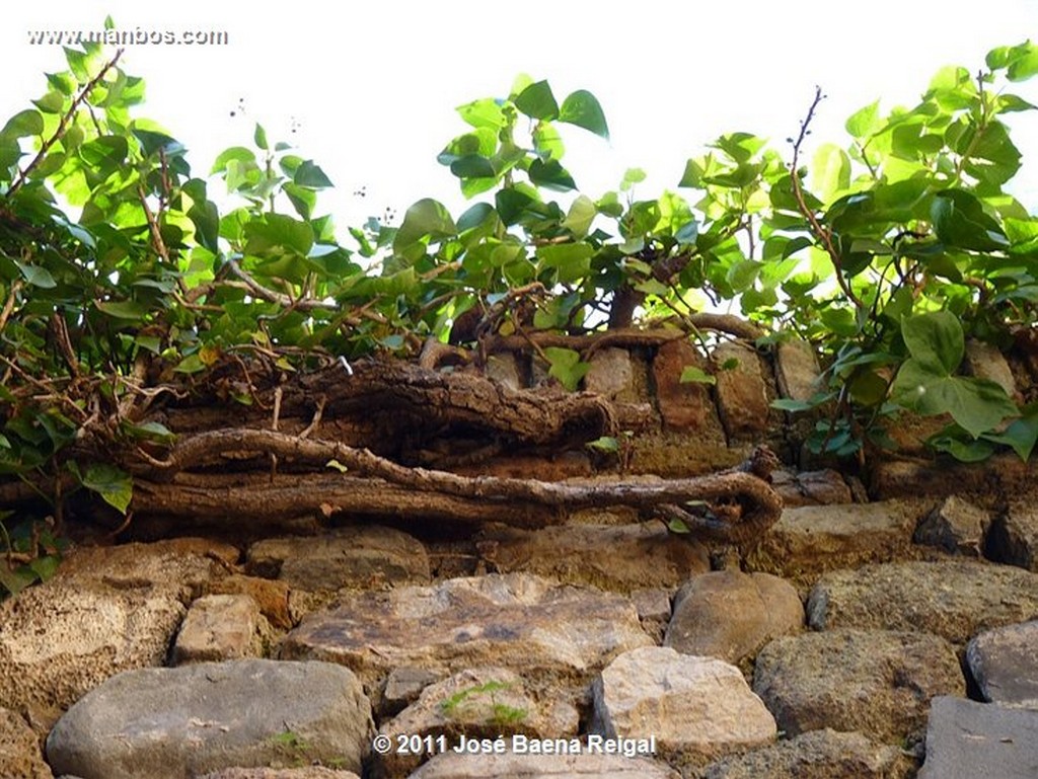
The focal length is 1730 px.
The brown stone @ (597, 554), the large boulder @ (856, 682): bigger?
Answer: the brown stone
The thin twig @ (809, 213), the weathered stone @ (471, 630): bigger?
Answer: the weathered stone
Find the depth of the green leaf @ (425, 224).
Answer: 1.70 m
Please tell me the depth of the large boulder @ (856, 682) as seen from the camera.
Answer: 1.40 m
